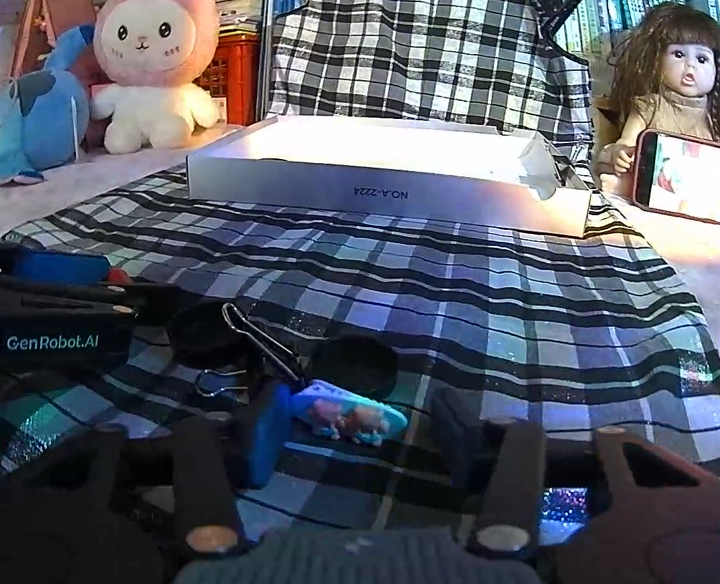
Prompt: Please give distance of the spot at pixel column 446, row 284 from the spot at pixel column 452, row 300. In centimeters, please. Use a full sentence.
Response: Taking depth into account, the spot at pixel column 446, row 284 and the spot at pixel column 452, row 300 are 1.8 cm apart.

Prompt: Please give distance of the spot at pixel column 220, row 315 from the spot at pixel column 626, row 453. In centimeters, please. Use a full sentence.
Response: Taking depth into account, the spot at pixel column 220, row 315 and the spot at pixel column 626, row 453 are 15.2 cm apart.

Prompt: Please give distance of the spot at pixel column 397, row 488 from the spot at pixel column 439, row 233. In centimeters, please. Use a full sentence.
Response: Taking depth into account, the spot at pixel column 397, row 488 and the spot at pixel column 439, row 233 are 20.3 cm apart.

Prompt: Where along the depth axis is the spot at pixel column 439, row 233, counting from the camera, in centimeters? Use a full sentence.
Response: The spot at pixel column 439, row 233 is at a depth of 31.7 cm.

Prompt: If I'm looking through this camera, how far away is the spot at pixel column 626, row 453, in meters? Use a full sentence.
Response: The spot at pixel column 626, row 453 sits 0.077 m from the camera.

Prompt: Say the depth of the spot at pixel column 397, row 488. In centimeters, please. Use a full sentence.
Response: The camera sees the spot at pixel column 397, row 488 at a depth of 14.3 cm.

